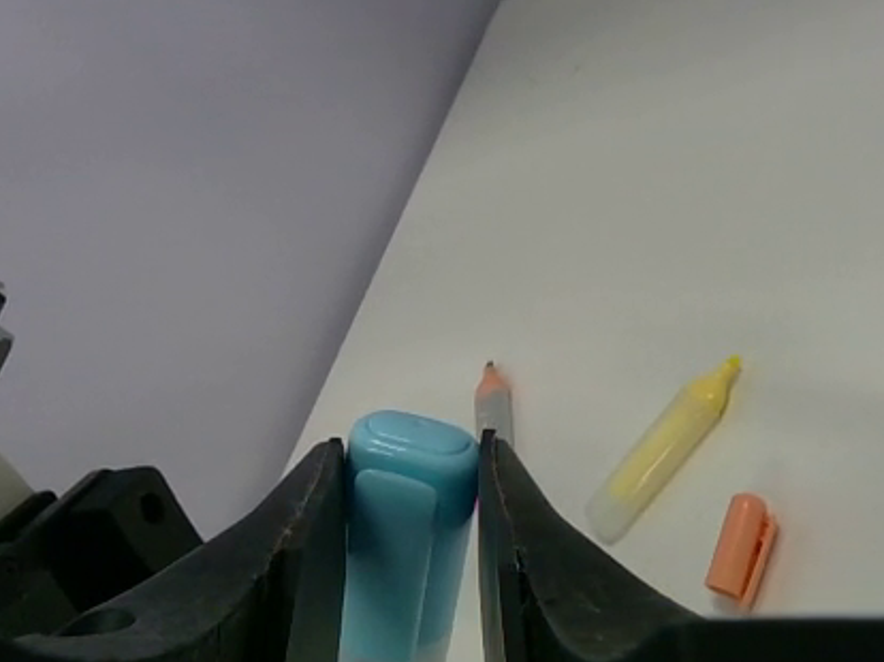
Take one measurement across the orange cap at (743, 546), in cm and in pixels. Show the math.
Real size ~ 3.9 cm
Endpoints: (727, 595), (760, 498)
Size in pixels = sqrt((760 - 727)**2 + (595 - 498)**2) = 102 px
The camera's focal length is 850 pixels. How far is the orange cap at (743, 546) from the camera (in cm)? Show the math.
Distance from the camera = focal length * real size / size in pixels = 850 * 3.9 / 102 = 32.5 cm
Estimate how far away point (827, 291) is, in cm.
35.9
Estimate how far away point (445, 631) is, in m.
0.155
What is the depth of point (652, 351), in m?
0.425
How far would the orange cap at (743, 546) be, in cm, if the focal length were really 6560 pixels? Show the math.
Distance from the camera = focal length * real size / size in pixels = 6560 * 3.9 / 102 = 250.8 cm
